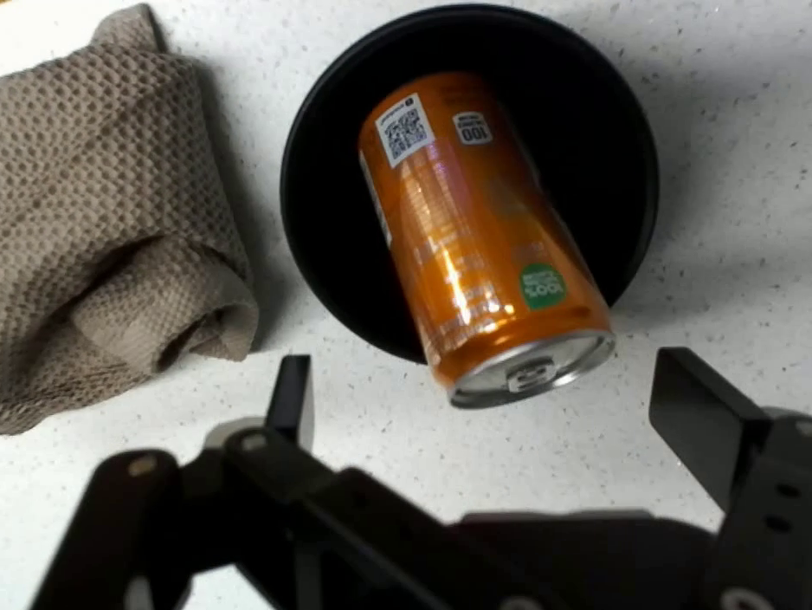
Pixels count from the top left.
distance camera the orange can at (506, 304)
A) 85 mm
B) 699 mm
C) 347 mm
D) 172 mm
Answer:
D
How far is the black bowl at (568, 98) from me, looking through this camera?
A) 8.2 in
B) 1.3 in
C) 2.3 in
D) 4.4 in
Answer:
A
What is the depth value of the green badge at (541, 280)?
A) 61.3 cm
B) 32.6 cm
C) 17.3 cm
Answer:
C
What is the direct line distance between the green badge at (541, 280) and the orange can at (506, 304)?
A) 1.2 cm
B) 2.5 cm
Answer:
A
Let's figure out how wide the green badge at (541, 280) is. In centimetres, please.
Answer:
1.2 cm
